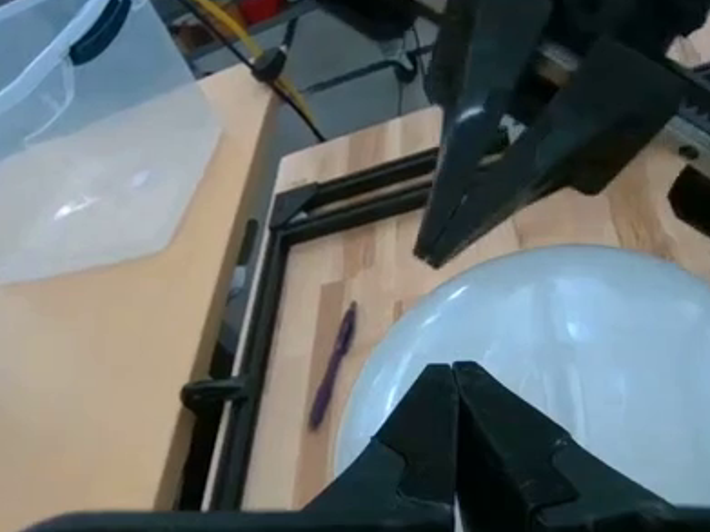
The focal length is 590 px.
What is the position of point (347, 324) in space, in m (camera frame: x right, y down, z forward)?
(-0.006, 0.052, 0.528)

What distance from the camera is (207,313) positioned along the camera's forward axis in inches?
23.88

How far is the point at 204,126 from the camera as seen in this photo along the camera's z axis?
0.823m

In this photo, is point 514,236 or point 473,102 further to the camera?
point 514,236

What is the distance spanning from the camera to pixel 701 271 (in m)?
0.411

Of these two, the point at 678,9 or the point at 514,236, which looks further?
the point at 514,236

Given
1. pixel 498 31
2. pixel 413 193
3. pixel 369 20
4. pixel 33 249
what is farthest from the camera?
pixel 33 249

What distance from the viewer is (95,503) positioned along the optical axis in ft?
1.740

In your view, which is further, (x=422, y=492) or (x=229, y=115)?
(x=229, y=115)

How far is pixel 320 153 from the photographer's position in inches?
27.95

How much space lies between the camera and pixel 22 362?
2.288 ft

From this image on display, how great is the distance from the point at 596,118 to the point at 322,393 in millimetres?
372

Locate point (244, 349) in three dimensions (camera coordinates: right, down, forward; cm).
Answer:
(-10.2, 7.8, 55.7)

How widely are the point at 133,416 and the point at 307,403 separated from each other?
183mm

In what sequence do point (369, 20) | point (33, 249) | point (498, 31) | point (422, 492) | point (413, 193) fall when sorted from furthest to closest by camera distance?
point (33, 249) → point (413, 193) → point (369, 20) → point (498, 31) → point (422, 492)

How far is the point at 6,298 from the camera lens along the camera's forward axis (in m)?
0.795

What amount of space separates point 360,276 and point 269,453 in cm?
17.7

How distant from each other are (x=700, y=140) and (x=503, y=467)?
0.178 meters

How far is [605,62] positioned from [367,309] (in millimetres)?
378

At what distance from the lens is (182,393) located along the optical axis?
556 millimetres

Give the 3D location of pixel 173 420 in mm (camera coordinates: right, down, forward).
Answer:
(-164, 141, 545)

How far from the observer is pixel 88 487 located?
545mm

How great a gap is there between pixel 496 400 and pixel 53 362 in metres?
0.689
